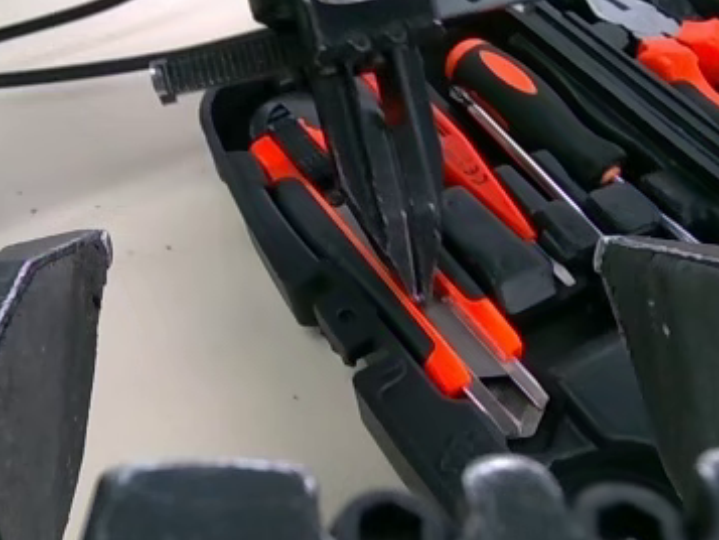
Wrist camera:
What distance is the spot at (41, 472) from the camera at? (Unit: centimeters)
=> 7.3
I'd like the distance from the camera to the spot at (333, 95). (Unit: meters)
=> 0.221
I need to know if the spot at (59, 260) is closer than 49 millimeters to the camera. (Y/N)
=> N
